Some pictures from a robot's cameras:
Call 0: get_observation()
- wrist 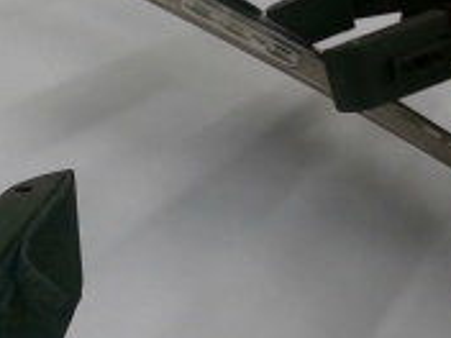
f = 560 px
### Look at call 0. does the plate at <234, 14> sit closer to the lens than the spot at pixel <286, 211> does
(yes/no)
yes

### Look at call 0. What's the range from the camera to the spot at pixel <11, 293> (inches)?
2.8 inches

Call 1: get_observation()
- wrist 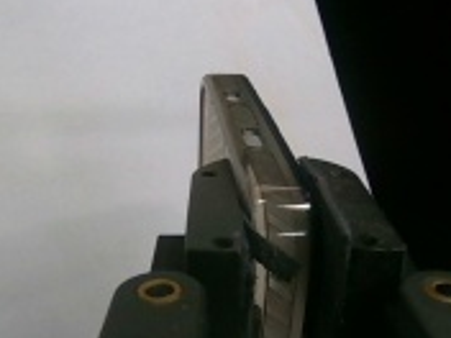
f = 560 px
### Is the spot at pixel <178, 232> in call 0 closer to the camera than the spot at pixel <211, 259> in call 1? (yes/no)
no

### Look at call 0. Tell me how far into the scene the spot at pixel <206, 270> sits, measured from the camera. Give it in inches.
9.3 inches

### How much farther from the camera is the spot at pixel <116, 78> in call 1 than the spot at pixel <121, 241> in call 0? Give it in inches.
1.6 inches

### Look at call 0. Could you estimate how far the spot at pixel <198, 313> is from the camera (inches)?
8.7 inches

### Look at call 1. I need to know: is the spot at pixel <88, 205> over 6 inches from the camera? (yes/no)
yes

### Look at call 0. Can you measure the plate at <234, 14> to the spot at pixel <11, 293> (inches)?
5.1 inches

